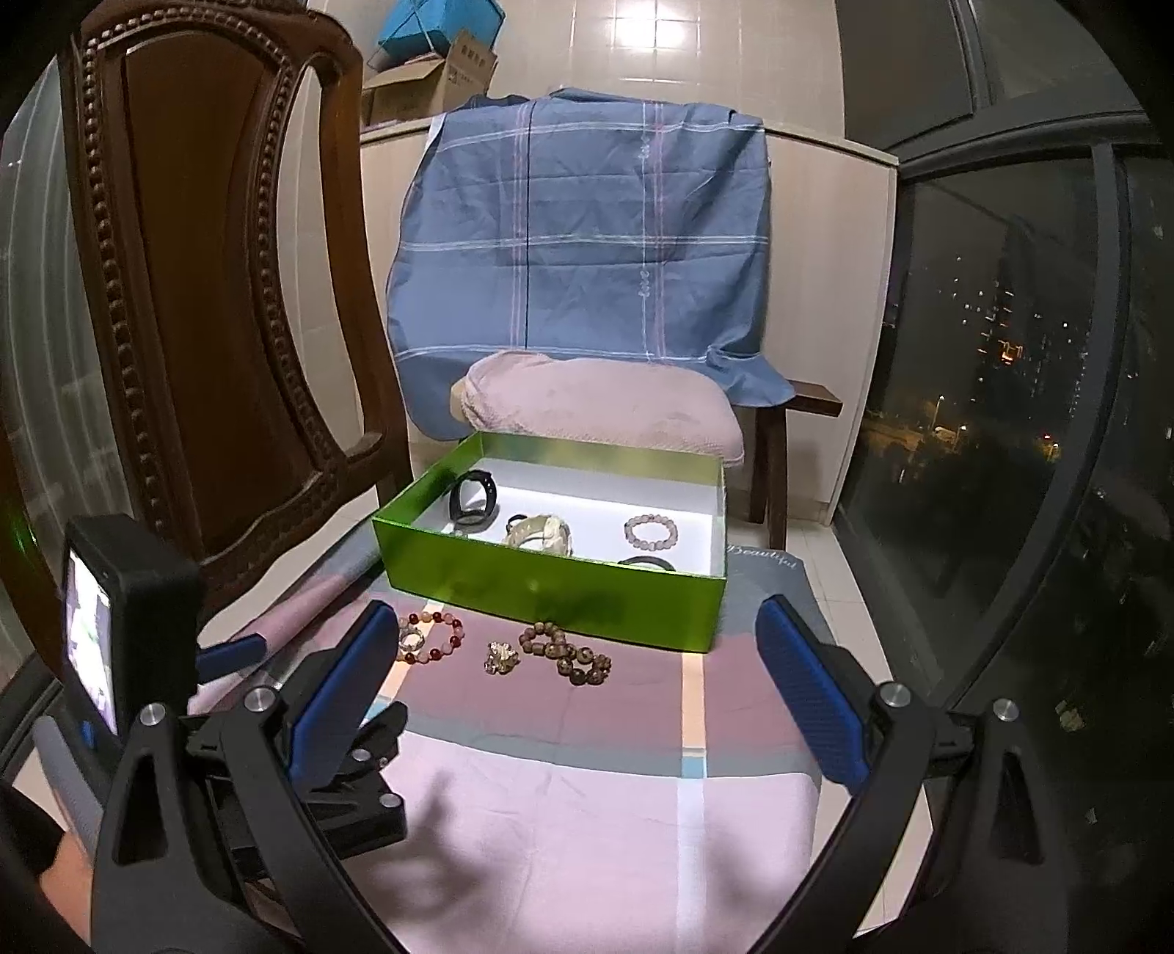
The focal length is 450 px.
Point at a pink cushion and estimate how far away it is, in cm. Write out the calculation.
Location: (515, 392)
Opposite edges: (464, 382), (735, 420)
Apparent span = sqrt((735 - 464)^2 + (420 - 382)^2) = 274 px
Actual span: about 37.2 cm
Distance = focal length * actual span / apparent span = 450 * 37.2 / 274 = 61.1 cm
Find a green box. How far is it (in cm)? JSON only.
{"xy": [593, 597], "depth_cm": 30.7}
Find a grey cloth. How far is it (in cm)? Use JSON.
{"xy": [572, 223], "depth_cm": 97.3}
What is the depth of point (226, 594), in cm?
23.7
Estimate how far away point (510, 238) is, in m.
0.996
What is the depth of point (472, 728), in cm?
24.9
